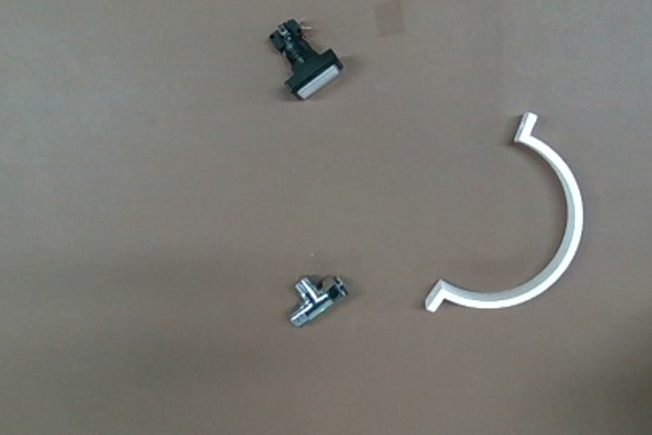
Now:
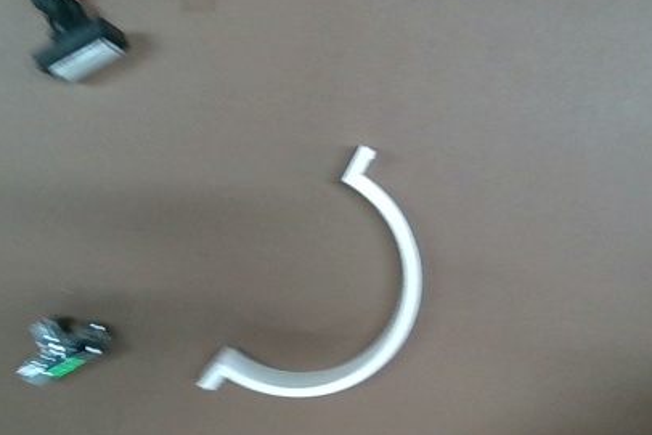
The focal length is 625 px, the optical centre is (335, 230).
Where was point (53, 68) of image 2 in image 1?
[301, 89]
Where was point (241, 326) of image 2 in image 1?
[447, 262]
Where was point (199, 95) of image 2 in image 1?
[399, 95]
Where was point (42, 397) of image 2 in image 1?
[301, 337]
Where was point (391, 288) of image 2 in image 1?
[559, 216]
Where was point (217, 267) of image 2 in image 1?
[425, 220]
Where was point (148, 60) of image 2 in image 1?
[358, 75]
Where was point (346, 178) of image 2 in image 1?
[518, 139]
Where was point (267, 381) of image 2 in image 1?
[475, 298]
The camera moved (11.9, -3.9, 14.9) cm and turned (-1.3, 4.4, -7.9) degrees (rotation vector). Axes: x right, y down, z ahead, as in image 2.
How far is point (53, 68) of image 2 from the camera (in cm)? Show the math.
In image 1: (301, 89)
Lens distortion: small
Without the rotation = (301, 89) rotated by (1.3, -4.4, 7.9) degrees = (273, 66)
Shift in x = 273 − 53 = 220 px
Pixels from centre = 273 − 335 = -62 px
Depth = (focal length × move right − pixels from centre × move ahead) ÷ shift = (625 × 11.9 − (-62) × 14.9) ÷ 220 = (7437.5 − (-923.8)) ÷ 220 = 8361.3 ÷ 220 = 38.0 cm
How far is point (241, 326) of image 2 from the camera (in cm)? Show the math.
In image 1: (447, 262)
Lens distortion: small
Without the rotation = (447, 262) rotated by (1.3, -4.4, 7.9) degrees = (394, 259)
Shift in x = 394 − 241 = 153 px
Pixels from centre = 394 − 335 = 59 px
Depth = (focal length × move right − pixels from centre × move ahead) ÷ shift = (625 × 11.9 − 59 × 14.9) ÷ 153 = (7437.5 − 879.1) ÷ 153 = 6558.4 ÷ 153 = 42.9 cm
